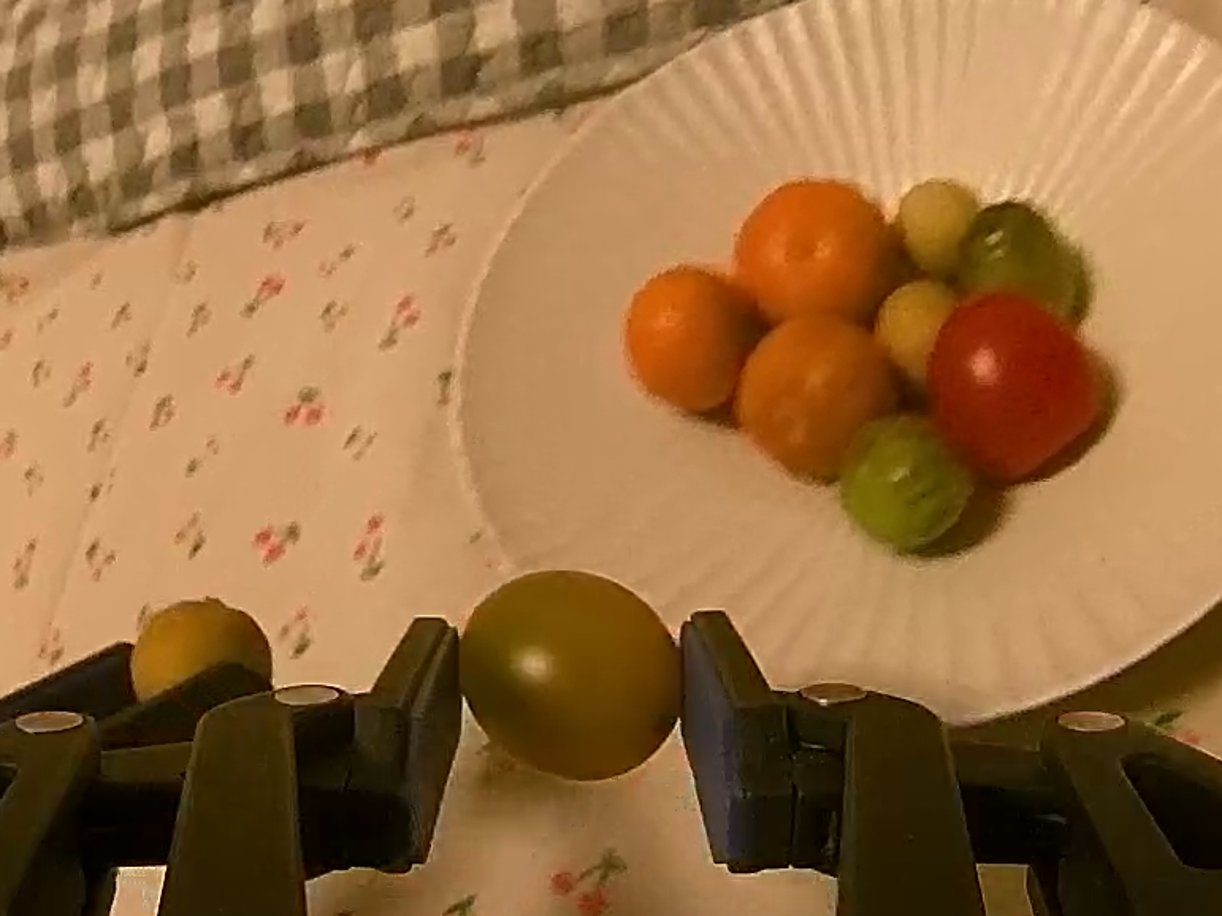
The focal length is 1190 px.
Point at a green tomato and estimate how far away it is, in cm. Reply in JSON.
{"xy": [904, 484], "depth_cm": 23.0}
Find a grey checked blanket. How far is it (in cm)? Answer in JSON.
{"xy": [252, 5], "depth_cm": 43.9}
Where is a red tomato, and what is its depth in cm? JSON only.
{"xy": [1010, 376], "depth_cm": 23.6}
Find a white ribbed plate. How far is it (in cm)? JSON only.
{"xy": [1089, 105], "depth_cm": 28.3}
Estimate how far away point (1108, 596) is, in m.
0.21
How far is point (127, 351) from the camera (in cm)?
43.3
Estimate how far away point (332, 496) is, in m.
0.34
